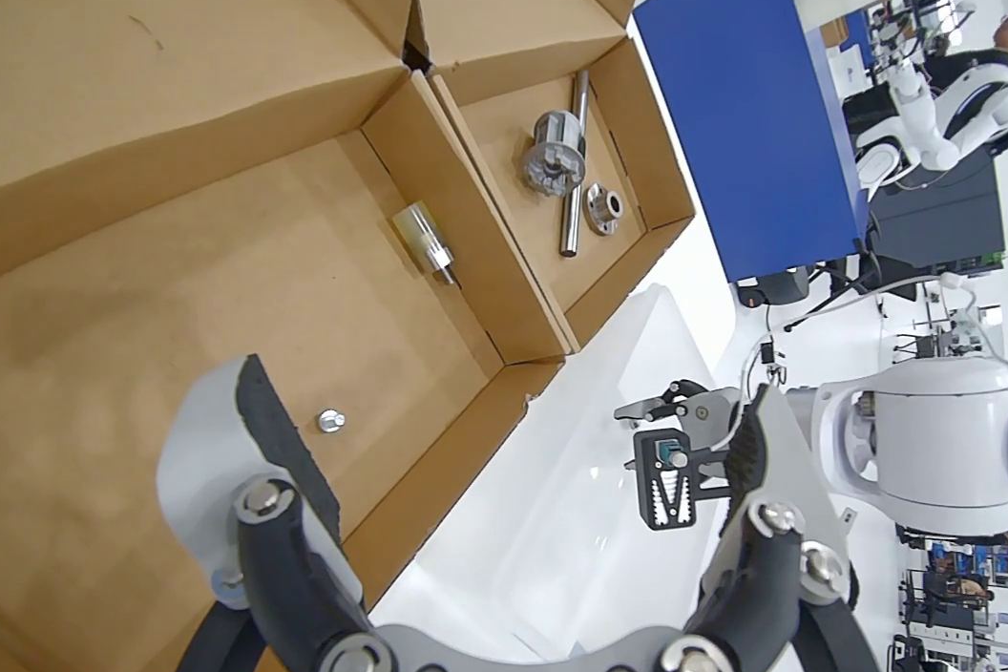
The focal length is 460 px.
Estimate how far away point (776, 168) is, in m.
0.904
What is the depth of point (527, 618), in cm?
36.6
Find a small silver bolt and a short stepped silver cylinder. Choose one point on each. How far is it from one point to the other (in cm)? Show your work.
Small silver bolt: at (328, 421), depth ≈ 25.8 cm
Short stepped silver cylinder: at (426, 237), depth ≈ 31.0 cm
Gap across the image ≈ 12.8 cm
Depth gap = 31.0 - 25.8 = 5.2 cm
Straight-line distance = sqrt(gap across the image^2 + depth gap^2) = sqrt(12.8^2 + 5.2^2) = 13.8 cm
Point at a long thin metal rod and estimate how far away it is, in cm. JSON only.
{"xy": [569, 229], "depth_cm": 44.8}
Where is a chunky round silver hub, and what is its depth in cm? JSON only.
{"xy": [550, 154], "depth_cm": 39.4}
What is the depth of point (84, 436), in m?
0.188
